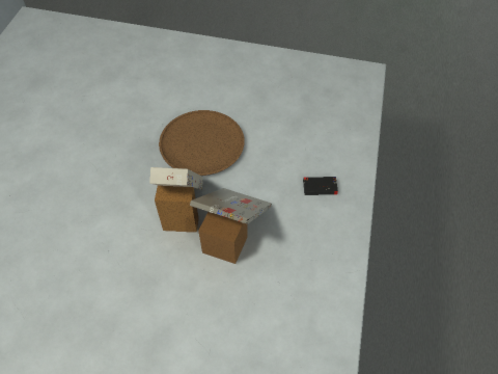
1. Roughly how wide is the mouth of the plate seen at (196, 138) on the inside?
0.166 m.
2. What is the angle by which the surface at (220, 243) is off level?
89 degrees.
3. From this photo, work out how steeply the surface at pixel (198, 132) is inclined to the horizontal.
0 degrees.
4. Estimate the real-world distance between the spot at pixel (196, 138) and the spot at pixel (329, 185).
0.297 m.
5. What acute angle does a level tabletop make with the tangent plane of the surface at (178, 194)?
0 degrees.
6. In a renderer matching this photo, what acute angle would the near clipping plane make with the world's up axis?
55 degrees.
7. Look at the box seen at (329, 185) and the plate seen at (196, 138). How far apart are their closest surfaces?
0.137 m.
